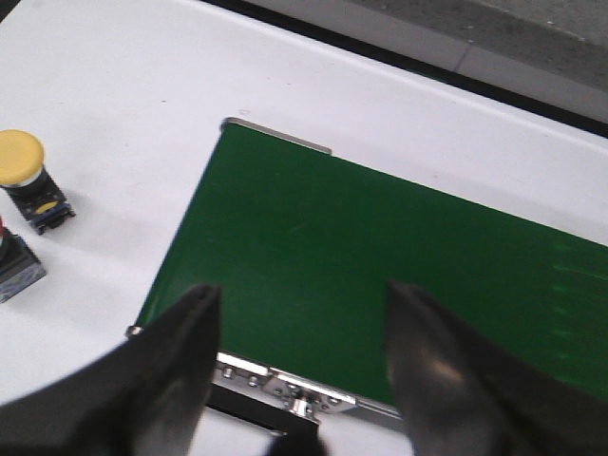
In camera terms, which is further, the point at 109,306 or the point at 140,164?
the point at 140,164

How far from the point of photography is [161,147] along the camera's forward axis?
390mm

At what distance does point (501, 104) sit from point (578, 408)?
1.495ft

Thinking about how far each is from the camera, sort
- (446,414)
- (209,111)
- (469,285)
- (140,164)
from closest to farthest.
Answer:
(446,414)
(469,285)
(140,164)
(209,111)

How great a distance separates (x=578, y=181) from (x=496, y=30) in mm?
162

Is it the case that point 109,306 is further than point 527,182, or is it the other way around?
point 527,182

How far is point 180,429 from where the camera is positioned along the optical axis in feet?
0.287

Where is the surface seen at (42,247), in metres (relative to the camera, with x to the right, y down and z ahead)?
(-0.188, 0.029, 0.337)

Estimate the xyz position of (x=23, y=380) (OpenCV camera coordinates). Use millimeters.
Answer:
(-178, 110, 297)

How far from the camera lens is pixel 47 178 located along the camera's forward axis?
0.313m

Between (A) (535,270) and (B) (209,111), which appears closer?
(A) (535,270)

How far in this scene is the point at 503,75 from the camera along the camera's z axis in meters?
0.454

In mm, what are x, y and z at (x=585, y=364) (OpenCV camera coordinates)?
(171, 96, 285)

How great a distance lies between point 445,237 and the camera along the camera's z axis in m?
0.311

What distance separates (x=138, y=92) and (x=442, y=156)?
0.280 metres

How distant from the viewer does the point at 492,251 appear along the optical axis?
0.311 m

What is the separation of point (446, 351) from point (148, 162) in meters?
0.338

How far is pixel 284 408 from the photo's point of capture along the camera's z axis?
0.276 meters

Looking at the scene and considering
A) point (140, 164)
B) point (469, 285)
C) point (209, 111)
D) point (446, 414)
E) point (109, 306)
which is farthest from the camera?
point (209, 111)

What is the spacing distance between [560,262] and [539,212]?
0.114 metres

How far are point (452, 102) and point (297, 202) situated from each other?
0.795 ft

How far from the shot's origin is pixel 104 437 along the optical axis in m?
0.062

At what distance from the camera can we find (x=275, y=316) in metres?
0.269
